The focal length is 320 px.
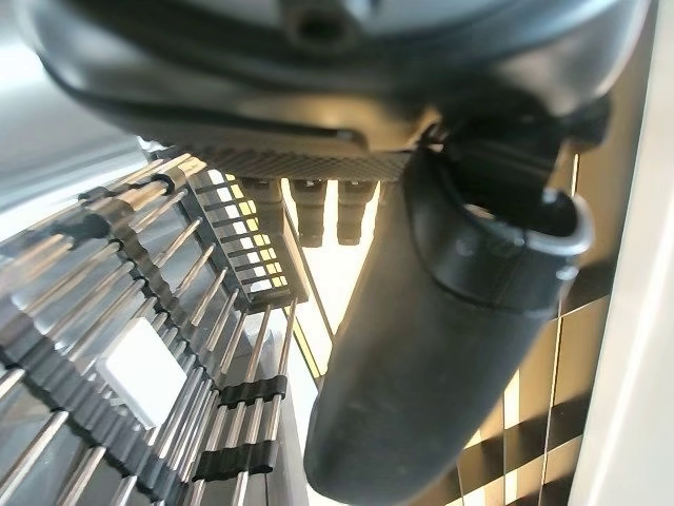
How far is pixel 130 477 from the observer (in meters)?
0.19

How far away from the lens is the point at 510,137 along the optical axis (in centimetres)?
5.0

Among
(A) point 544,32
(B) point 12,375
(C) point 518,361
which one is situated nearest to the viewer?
(A) point 544,32

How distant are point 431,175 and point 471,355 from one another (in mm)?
34

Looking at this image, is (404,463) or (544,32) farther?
(404,463)

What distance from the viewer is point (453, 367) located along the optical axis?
0.06 m

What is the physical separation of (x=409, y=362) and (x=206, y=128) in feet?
0.19

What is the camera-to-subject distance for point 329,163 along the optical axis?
67 millimetres

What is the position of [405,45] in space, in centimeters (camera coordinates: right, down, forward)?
(0.7, -2.9, 4.2)

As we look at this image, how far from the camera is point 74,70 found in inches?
1.80

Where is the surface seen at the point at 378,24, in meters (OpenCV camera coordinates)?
(0.003, -0.030, 0.040)

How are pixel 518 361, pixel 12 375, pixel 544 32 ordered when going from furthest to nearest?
pixel 12 375 → pixel 518 361 → pixel 544 32

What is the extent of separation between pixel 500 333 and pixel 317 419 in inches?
2.09

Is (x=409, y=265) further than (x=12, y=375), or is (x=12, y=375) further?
(x=12, y=375)

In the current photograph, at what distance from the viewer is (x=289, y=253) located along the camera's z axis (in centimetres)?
43.8

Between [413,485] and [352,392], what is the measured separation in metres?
0.03

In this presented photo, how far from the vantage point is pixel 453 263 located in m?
0.05

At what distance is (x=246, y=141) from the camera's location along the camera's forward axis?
60 millimetres

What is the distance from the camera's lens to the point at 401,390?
67mm

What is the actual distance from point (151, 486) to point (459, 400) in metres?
0.23

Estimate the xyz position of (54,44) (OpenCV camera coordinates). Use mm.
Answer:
(-42, -31, 43)

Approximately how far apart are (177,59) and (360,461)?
0.285ft
